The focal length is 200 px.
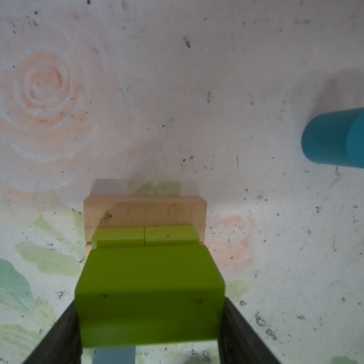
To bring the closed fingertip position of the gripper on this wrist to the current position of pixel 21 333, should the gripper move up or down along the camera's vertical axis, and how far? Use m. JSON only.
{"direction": "down", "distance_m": 0.053}

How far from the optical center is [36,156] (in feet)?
0.384

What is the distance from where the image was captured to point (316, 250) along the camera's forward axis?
165 millimetres

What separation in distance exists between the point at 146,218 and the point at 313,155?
0.111 metres

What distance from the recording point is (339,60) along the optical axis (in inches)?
5.61

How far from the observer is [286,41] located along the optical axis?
13.5 cm

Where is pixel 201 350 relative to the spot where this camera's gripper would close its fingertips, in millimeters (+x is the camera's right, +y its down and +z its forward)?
(30, 74, 74)

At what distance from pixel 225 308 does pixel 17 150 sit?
0.141 metres

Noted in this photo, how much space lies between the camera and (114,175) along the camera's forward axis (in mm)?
128

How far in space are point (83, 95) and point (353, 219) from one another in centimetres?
20.0

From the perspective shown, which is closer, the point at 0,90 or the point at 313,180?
the point at 0,90

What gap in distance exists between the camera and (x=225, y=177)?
14.2 centimetres

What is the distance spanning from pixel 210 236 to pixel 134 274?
0.249 ft

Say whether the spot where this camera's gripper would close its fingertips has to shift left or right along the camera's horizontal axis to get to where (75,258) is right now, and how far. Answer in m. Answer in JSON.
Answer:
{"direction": "left", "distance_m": 0.060}

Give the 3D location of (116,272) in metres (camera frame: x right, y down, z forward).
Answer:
(-0.029, 0.037, 0.083)

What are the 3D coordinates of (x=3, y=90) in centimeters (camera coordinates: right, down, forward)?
(-10.4, -5.1, 10.8)

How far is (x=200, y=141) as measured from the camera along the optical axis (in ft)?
0.443

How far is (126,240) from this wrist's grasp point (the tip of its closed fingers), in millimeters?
34

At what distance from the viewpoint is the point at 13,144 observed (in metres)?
0.113

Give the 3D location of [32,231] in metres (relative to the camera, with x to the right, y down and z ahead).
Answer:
(-0.102, 0.032, 0.124)

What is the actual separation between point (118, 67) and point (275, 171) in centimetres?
11.8

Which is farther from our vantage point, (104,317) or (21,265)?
(21,265)

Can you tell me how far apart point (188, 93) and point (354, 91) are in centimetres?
10.4

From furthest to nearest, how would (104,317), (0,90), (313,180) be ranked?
(313,180) > (0,90) > (104,317)

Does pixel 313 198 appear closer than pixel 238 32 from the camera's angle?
No

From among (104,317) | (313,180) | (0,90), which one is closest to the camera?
(104,317)

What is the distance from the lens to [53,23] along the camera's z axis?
0.108 meters
